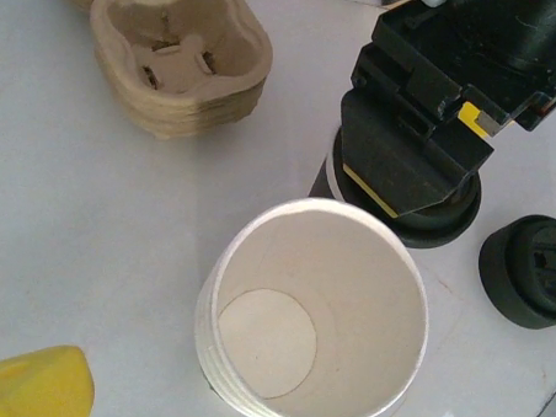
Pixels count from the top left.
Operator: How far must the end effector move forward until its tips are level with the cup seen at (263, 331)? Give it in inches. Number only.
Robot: 7.2
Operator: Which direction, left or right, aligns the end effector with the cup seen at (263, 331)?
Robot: left
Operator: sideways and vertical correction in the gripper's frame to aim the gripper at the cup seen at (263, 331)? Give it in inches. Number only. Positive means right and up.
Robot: -1.7, -6.1
